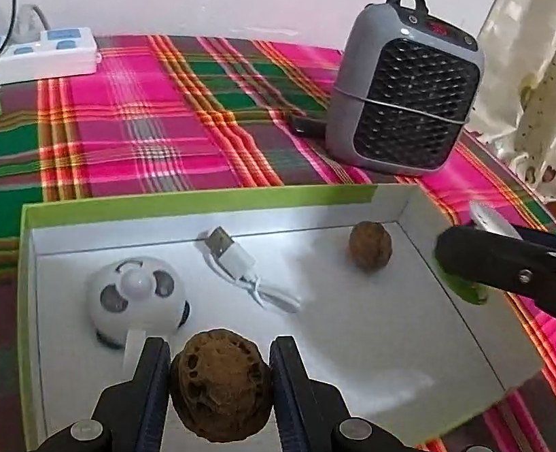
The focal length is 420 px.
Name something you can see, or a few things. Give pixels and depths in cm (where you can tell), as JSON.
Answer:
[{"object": "brown walnut", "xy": [221, 386], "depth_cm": 9.9}, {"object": "white mini fan", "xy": [139, 301], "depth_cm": 16.8}, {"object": "white USB cable", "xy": [247, 271]}, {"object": "power strip", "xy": [46, 53], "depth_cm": 31.2}, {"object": "grey heater", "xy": [406, 87], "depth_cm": 28.5}]

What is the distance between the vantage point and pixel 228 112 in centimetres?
34.3

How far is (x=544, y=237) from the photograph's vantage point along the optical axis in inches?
6.25

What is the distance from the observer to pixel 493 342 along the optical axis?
221 millimetres

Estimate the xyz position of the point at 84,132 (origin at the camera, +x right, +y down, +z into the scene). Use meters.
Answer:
(-0.137, -0.069, 0.273)

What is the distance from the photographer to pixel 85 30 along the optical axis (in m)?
0.36

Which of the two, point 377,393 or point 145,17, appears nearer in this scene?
point 377,393

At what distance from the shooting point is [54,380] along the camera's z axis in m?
0.15

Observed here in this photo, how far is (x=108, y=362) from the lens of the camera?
16.1 centimetres

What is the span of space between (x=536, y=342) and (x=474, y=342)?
70mm

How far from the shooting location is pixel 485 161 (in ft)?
1.48

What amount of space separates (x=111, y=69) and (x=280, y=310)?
0.979 ft

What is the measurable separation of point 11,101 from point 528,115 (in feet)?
2.77

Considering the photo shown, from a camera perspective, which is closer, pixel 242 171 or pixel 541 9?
pixel 242 171

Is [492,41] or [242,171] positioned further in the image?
[492,41]

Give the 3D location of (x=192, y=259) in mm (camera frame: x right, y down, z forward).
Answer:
(-45, 18, 215)

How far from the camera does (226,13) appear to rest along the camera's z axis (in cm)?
50.2

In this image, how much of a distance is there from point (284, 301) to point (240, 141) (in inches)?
5.81
